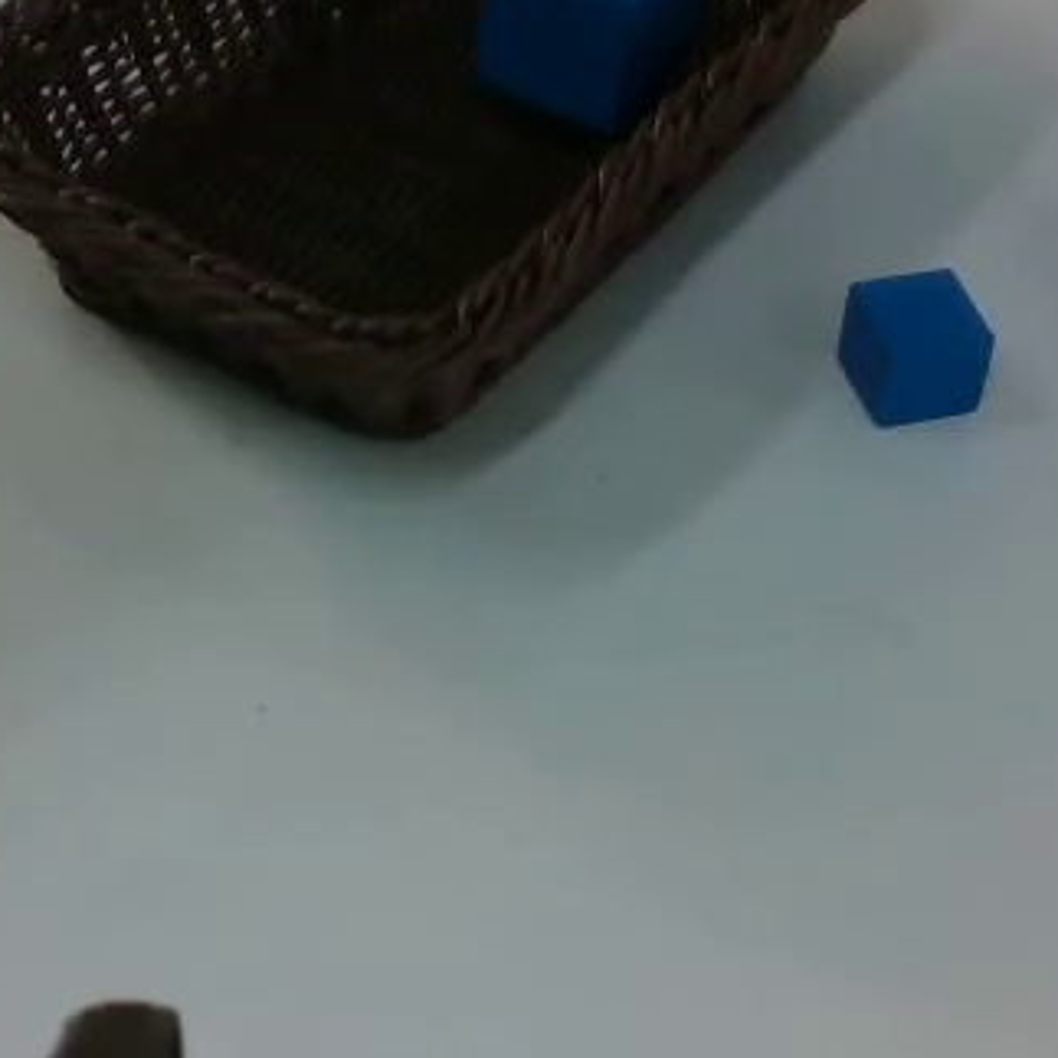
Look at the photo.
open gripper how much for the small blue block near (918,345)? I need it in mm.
41 mm.

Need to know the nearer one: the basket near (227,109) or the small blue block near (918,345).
The small blue block.

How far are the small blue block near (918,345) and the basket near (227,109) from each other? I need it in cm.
23.3 cm.

